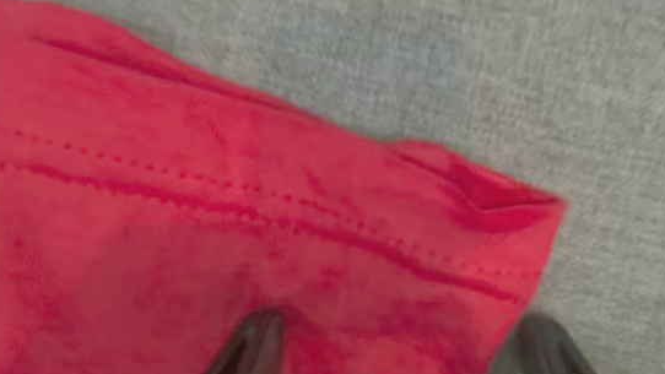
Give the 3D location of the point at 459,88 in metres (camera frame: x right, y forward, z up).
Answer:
(0.024, 0.116, 0.018)

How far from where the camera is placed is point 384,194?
0.338 ft

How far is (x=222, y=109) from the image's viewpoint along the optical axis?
115mm

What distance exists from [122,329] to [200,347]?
0.049 feet

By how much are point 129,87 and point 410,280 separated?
6.3cm

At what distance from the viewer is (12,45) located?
0.12 metres

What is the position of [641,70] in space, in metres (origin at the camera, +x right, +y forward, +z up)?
(0.056, 0.110, 0.021)

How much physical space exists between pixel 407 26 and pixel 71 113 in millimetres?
63

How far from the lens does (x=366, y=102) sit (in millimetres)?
117

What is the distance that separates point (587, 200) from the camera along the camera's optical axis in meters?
0.11

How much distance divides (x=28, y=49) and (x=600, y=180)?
109mm

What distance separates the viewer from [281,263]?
0.344 ft

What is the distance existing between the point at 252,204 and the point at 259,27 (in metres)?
0.04

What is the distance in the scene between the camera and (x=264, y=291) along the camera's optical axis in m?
0.11

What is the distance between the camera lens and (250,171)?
10.8cm

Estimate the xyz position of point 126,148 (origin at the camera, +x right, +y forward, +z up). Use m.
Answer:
(-0.036, 0.112, 0.006)

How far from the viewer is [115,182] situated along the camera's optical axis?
0.368 ft
